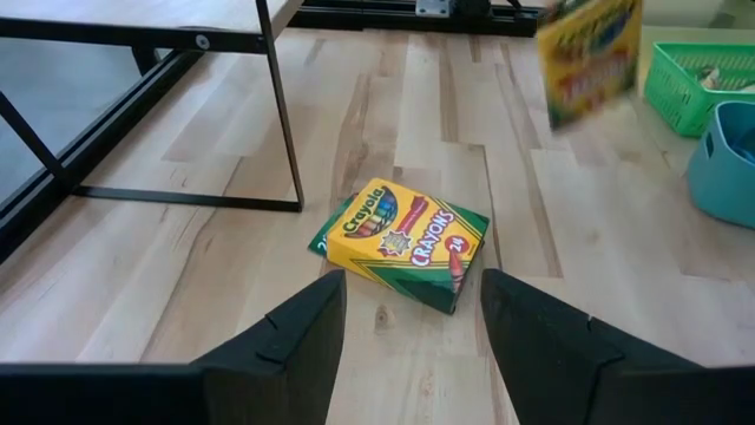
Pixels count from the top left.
Operator: how far forward must the claw go to be level with the narrow yellow crayon box at (405, 237)
Robot: Approx. 14.7 centimetres.
